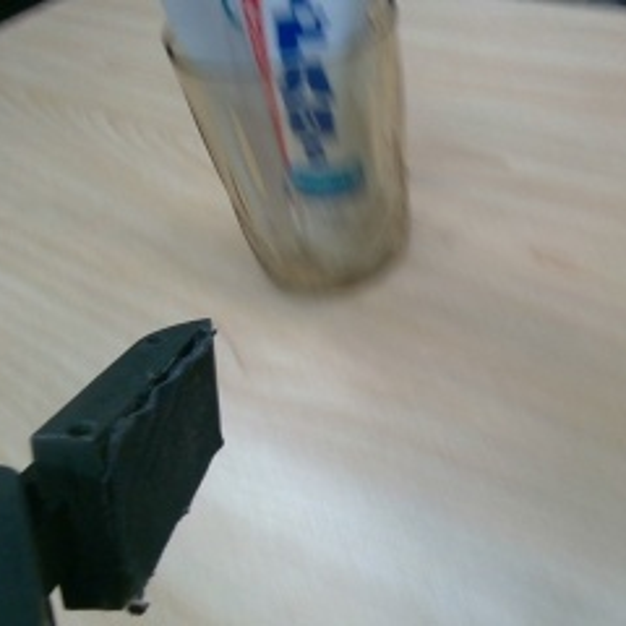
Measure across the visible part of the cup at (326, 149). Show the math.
Real size ≈ 7.2 cm
Endpoints: (216, 164), (402, 139)
Size in pixels = √((402 − 216)² + (164 − 139)²) = 188 px
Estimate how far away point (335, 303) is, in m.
0.237
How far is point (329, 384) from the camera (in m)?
0.211
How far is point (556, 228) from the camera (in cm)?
25.0
